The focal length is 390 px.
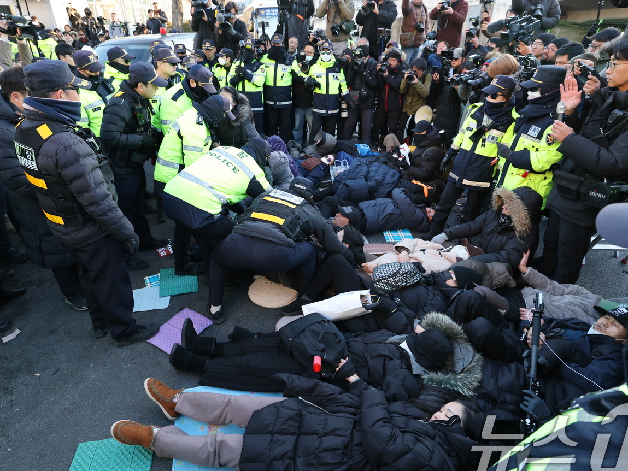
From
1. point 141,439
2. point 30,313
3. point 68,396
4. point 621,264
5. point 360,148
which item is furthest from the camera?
point 360,148

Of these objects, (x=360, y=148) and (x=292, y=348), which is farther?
(x=360, y=148)

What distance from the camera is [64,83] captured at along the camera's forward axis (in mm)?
2367

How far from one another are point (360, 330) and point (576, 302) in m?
1.69

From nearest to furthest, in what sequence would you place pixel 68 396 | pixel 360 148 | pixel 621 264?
pixel 68 396 → pixel 621 264 → pixel 360 148

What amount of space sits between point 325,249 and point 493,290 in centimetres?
145

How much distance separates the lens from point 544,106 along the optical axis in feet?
11.4

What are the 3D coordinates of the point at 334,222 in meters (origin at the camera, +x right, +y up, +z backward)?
(0.23, 0.15, -4.31)

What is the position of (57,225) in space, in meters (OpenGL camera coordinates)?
(-1.73, 0.07, -2.57)

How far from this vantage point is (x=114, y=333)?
292cm

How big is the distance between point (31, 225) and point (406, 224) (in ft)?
12.3

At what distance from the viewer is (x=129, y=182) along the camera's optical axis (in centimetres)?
395

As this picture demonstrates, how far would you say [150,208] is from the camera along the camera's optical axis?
5.06m

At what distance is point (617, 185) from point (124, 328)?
3.80 m

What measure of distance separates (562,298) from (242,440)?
2.63 meters

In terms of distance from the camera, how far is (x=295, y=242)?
3.03 metres

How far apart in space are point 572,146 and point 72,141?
348cm

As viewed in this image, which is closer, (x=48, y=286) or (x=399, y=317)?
(x=399, y=317)

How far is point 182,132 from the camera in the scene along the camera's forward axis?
11.8 ft

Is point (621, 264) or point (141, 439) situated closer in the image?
point (141, 439)

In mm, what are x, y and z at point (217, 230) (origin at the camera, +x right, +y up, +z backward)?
(-772, 38, -3084)

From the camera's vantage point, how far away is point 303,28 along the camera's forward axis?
27.0 feet

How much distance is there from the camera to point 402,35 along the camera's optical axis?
795 cm
